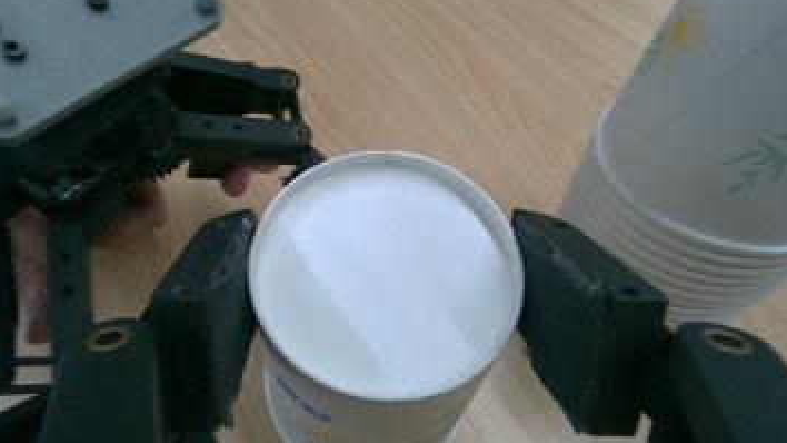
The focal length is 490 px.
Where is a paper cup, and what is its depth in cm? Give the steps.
Pixel: (387, 270)
Edge pixels: (258, 317), (516, 317)
Apparent size = 516 − 258 = 258 px
True size ≈ 4.4 cm
Depth = focal length × true size ÷ apparent size = 490 × 4.4 ÷ 258 = 8.4 cm
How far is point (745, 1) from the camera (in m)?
0.101
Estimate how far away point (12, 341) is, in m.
0.136
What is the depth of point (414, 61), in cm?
34.5
